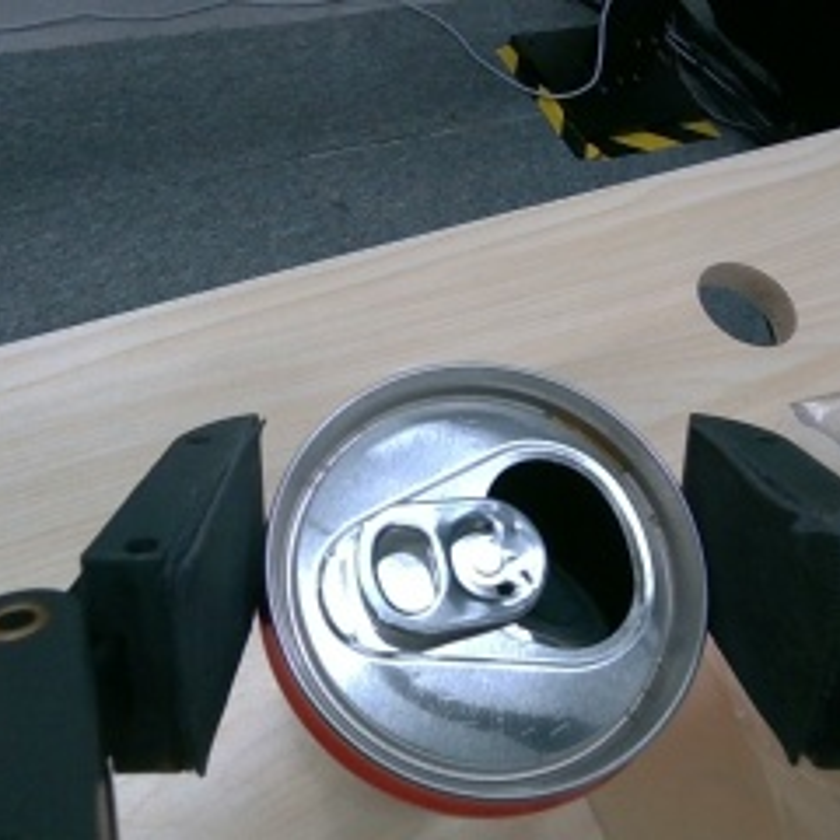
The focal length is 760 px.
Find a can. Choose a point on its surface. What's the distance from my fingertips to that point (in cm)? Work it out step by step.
Where the fingertips would meet: at (481, 470), depth ≈ 11.4 cm
Can: at (484, 603), depth ≈ 8.6 cm
Ahead = object depth − fingertip depth = 8.6 − 11.4 = -2.8 cm
Right of the fingertips ≈ -0.2 cm
Down from the fingertips ≈ 1.3 cm
Distance = √(ahead² + right² + down²) = √((-2.8)² + (-0.2)² + 1.3²) = 3.1 cm
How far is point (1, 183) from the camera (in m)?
1.110
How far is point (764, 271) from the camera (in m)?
0.365
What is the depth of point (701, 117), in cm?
145.7
